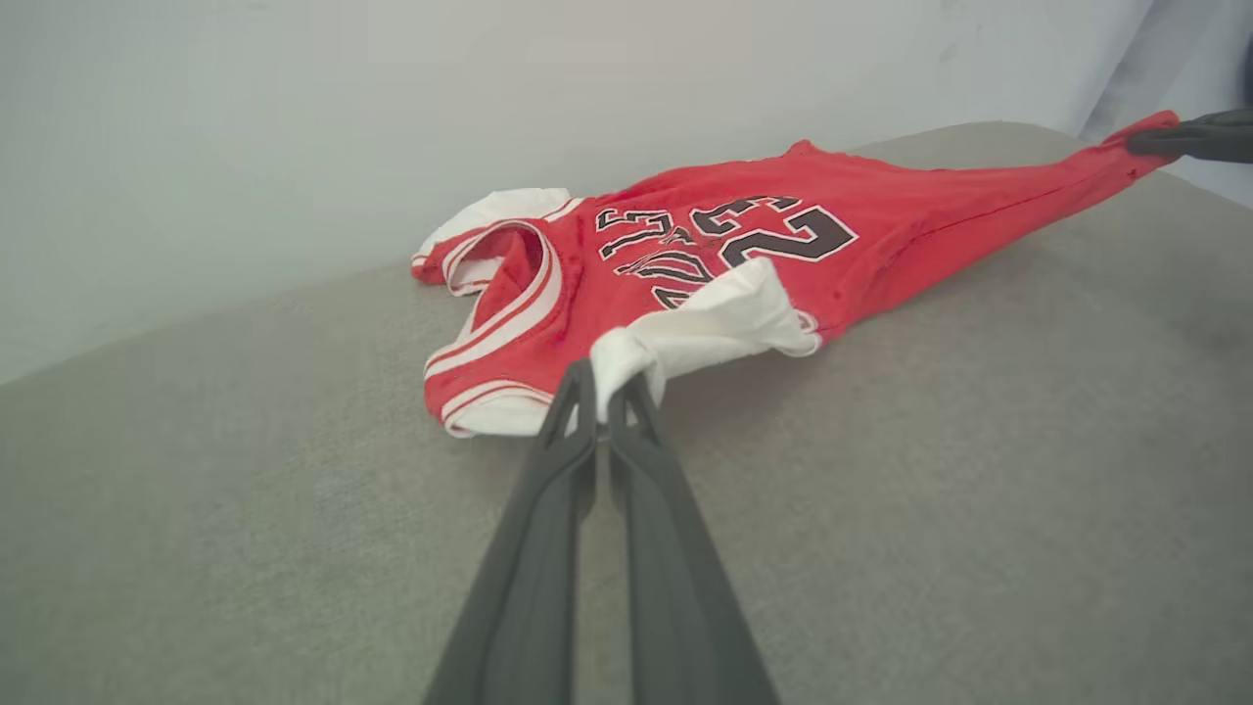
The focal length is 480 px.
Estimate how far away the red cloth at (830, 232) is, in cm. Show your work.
Actual size ≈ 39.6 cm
Opposite edges: (469, 321), (1143, 155)
Size in the image = √((1143 - 469)² + (321 - 155)²) = 694 px
Distance from the camera = focal length × actual size / size in the image = 480 × 39.6 / 694 = 27.4 cm
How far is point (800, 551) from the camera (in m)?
0.202
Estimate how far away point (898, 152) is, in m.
0.501
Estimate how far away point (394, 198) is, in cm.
53.3
